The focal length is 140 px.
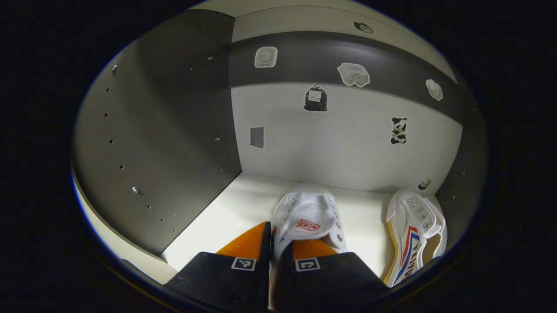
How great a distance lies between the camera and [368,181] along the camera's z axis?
0.732 ft

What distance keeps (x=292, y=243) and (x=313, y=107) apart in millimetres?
196

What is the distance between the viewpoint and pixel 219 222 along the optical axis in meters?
0.184

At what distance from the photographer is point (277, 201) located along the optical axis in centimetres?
23.9

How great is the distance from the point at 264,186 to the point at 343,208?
0.522ft

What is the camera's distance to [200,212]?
0.192 metres

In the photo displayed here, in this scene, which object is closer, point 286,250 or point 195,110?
point 286,250

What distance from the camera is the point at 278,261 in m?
0.070

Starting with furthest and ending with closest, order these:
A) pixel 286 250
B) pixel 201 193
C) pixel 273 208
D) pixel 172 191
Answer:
pixel 273 208, pixel 201 193, pixel 172 191, pixel 286 250

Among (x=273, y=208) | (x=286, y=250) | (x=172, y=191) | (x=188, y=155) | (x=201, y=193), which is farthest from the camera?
(x=273, y=208)

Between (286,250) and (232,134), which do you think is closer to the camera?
(286,250)

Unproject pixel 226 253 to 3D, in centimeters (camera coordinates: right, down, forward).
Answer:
(-3.4, 7.2, 6.7)

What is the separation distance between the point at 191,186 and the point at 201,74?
186 millimetres

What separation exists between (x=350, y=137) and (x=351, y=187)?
0.116 m

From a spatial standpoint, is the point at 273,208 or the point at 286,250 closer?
the point at 286,250

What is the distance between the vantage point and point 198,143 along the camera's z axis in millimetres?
177

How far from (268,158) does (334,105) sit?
16.1 cm

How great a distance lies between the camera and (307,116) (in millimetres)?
202

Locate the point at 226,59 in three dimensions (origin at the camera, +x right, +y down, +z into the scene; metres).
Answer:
(-0.091, -0.194, 0.172)

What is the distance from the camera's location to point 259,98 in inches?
8.18

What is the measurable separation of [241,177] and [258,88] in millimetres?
204

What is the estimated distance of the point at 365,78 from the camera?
0.454ft

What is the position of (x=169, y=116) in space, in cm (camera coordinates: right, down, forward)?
(-12.8, -5.5, 11.9)
